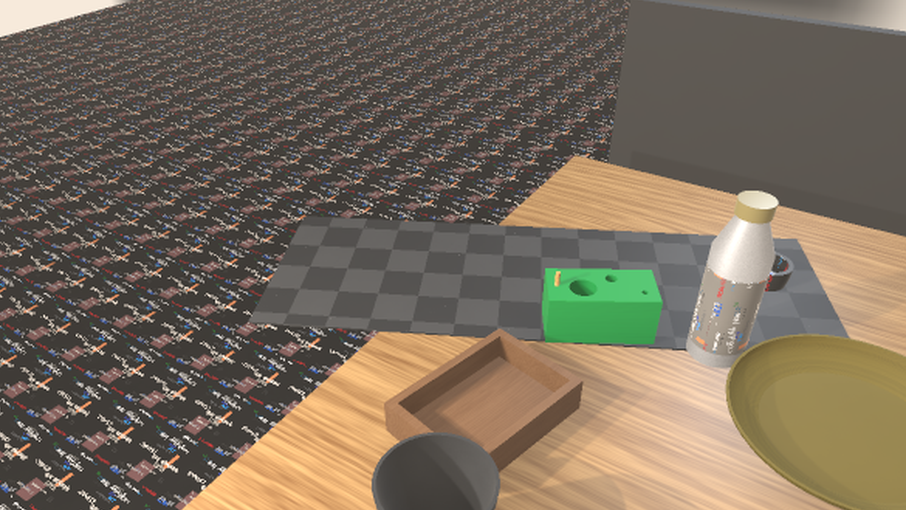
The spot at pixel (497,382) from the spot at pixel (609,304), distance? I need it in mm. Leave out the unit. 123
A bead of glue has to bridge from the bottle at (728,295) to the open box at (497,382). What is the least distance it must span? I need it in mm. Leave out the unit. 126
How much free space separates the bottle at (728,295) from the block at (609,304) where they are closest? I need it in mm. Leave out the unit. 29
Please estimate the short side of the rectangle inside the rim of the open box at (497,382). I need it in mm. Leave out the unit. 78
